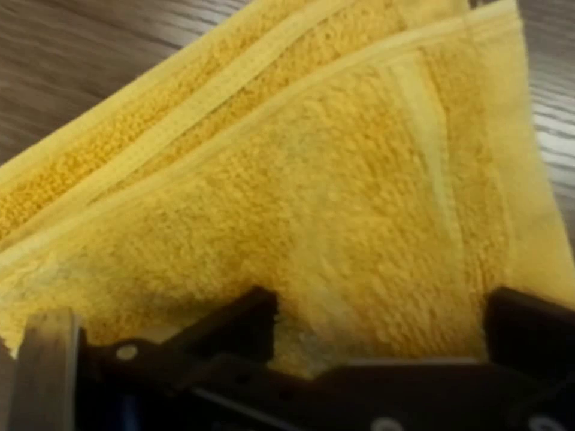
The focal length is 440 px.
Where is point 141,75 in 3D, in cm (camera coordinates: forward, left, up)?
(13.6, 4.5, 4.3)

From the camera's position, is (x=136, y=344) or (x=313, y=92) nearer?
(x=136, y=344)

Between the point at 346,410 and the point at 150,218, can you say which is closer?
the point at 346,410

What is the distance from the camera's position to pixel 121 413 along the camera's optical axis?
9.1 cm

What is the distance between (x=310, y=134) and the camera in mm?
128

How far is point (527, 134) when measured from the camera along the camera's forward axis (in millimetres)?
131

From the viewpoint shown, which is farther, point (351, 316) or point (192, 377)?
point (351, 316)

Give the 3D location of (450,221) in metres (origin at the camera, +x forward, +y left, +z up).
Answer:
(0.130, -0.048, -0.002)

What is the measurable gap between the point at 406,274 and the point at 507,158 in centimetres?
4.6

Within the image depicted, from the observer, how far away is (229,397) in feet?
0.26

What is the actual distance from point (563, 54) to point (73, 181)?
153 mm

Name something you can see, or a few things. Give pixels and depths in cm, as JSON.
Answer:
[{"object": "folded towel", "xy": [360, 197], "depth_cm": 13.0}]

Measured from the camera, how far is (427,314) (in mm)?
133

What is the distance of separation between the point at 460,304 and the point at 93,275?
0.367ft

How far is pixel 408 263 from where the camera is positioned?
131 millimetres

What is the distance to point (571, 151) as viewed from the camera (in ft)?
0.44

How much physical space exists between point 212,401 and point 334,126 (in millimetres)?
82

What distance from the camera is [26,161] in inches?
5.29
